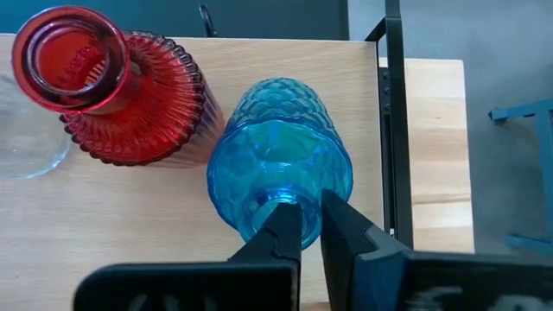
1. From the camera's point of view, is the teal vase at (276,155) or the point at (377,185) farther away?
The farther one is the point at (377,185).
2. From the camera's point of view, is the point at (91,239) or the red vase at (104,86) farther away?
The farther one is the point at (91,239).
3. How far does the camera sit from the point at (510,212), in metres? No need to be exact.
1.26 metres.
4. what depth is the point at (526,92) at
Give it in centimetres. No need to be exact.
That's 131 centimetres.
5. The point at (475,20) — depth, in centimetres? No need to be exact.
Approximately 132 centimetres.
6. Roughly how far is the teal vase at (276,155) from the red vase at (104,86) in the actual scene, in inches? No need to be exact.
Straight line: 2 inches.
